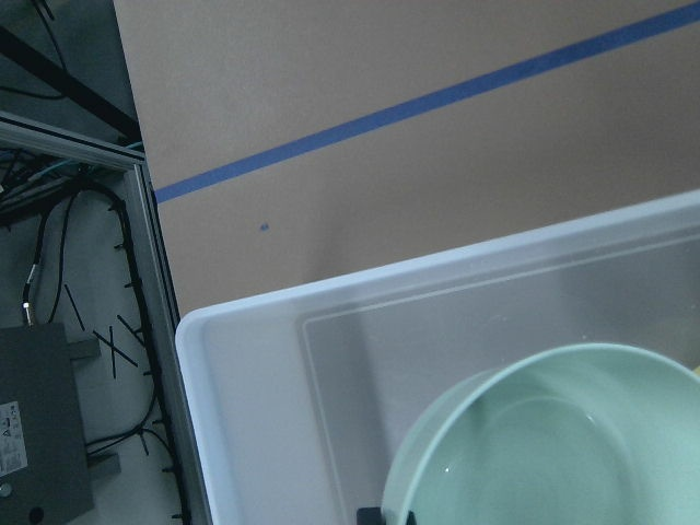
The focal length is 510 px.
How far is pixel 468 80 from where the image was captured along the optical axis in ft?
0.95

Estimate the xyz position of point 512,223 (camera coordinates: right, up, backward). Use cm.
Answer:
(9.0, 2.3, -28.3)

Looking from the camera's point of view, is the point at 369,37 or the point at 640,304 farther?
the point at 369,37

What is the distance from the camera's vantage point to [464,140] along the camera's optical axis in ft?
0.96

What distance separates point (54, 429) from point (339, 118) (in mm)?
1230

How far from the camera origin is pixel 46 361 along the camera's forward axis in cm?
121.9

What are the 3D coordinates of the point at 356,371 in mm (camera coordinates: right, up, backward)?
(3, -65, -311)

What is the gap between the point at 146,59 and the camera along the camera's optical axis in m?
0.36

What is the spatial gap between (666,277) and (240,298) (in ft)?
0.81

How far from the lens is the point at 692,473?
20.4 centimetres

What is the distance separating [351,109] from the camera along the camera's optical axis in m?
0.31

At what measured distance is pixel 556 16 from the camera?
275 mm

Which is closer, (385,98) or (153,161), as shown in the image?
(385,98)

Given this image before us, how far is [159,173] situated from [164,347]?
972 millimetres

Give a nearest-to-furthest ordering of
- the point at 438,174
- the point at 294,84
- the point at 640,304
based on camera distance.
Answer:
the point at 640,304 → the point at 438,174 → the point at 294,84

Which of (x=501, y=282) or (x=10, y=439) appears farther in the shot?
(x=10, y=439)

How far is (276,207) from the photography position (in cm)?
33.0

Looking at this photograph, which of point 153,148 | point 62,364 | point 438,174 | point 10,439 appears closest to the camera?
point 438,174

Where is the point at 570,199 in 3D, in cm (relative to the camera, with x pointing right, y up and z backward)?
(11.8, 3.5, -27.3)

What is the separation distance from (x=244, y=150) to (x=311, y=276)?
96 mm

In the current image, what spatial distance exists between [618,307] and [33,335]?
1.29 m

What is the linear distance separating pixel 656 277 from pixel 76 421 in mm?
1374

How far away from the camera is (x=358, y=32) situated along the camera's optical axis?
0.31 m
